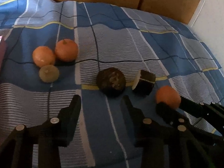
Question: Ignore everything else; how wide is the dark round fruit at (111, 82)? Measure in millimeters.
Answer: 44 millimeters wide.

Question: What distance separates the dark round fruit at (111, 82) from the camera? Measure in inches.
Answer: I'd say 6.2 inches.

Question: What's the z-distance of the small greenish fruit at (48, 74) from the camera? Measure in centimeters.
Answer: It's 15.2 centimeters away.

